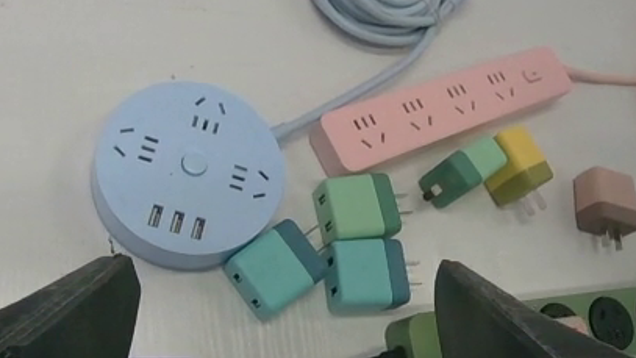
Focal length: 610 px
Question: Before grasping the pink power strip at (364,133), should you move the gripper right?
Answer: yep

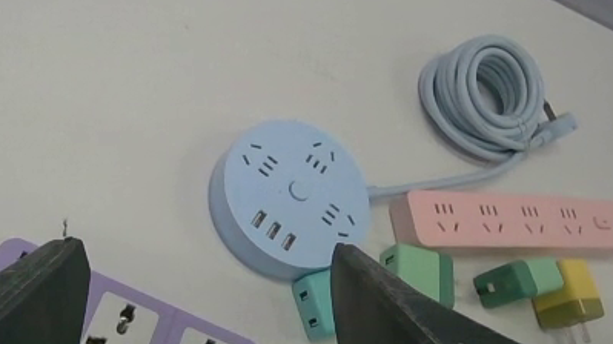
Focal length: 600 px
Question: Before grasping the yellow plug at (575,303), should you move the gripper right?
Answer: yep

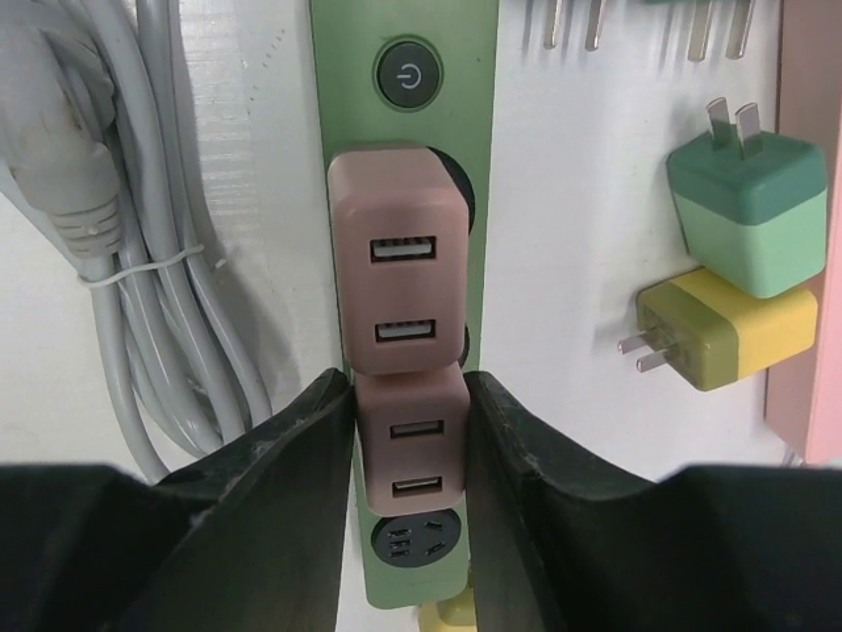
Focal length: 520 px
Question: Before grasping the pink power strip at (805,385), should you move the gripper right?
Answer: yep

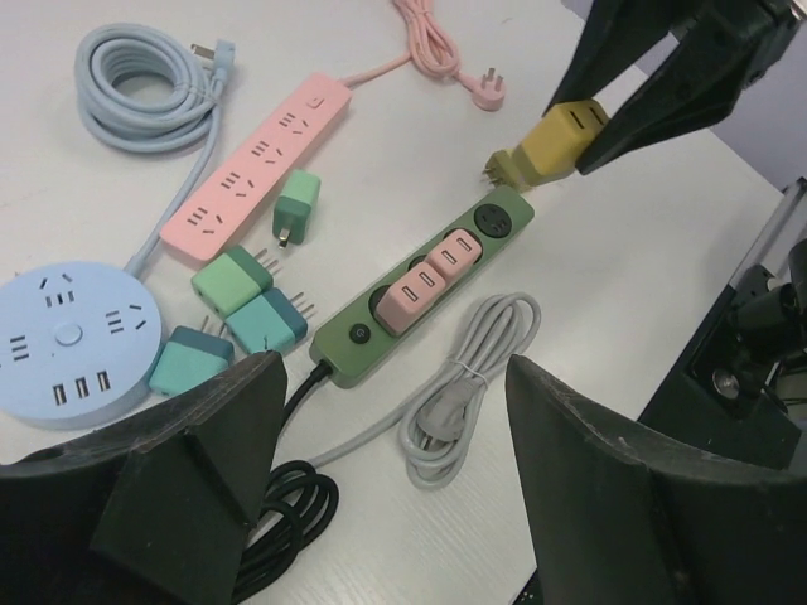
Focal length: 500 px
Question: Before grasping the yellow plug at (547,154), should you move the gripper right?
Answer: yep

